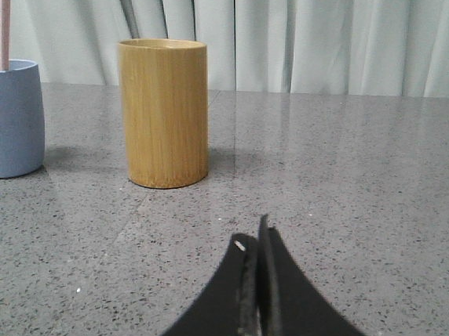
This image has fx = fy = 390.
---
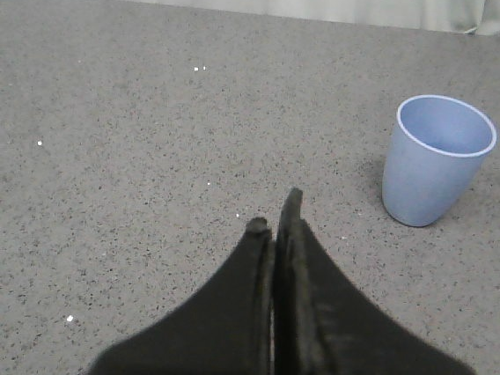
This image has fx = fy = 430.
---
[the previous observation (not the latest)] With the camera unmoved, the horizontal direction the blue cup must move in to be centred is right.
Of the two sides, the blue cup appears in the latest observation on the right.
